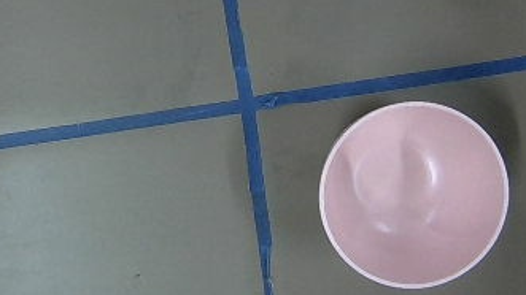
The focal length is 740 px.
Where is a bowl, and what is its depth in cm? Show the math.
Location: (415, 176)
Endpoints: (320, 195), (507, 195)
Apparent size = 507 - 320 = 187 px
Actual size ~ 11.8 cm
Distance = focal length * actual size / apparent size = 740 * 11.8 / 187 = 46.7 cm
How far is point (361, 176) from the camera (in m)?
0.514
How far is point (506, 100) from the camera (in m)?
0.512
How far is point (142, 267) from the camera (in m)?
0.517
